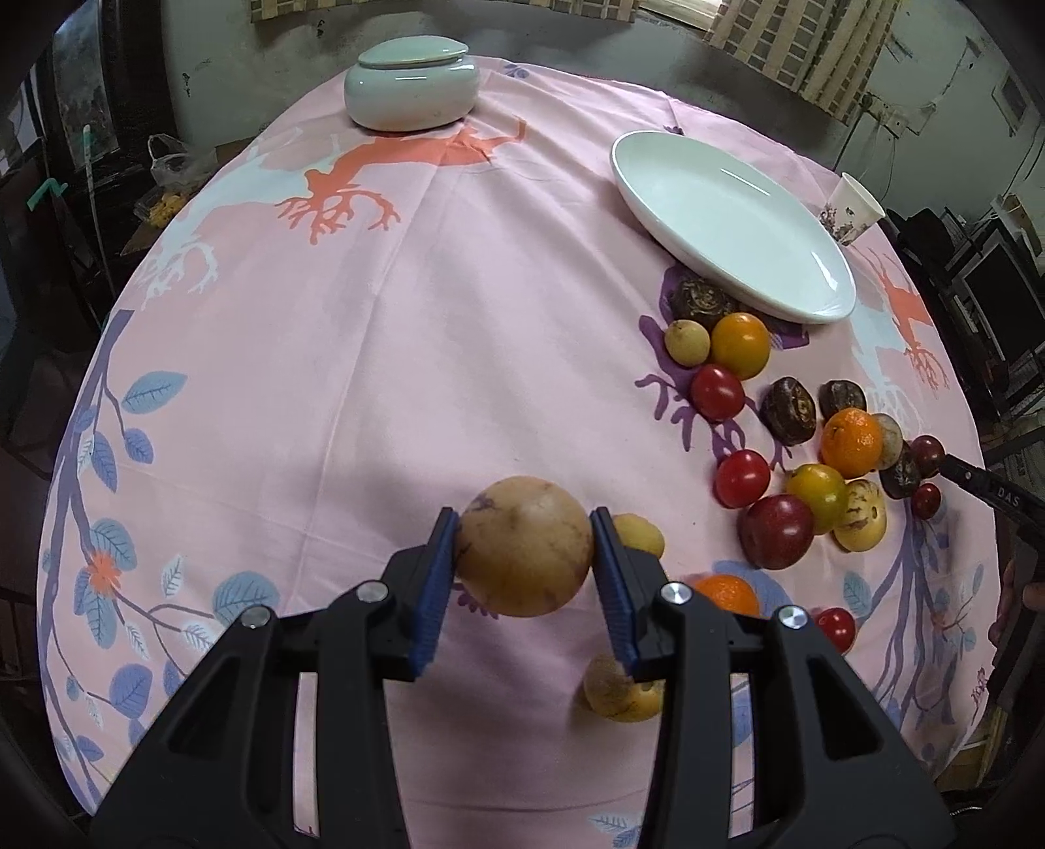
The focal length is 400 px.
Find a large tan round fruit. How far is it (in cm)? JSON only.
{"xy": [524, 546], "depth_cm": 9.9}
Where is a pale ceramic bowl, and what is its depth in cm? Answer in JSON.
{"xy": [408, 83], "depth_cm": 25.9}
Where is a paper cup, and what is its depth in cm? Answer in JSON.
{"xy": [843, 228], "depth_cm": 32.8}
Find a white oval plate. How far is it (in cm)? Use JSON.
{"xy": [735, 225], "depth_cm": 31.0}
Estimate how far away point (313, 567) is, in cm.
14.9
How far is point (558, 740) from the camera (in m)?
0.13
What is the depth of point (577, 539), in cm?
10.5
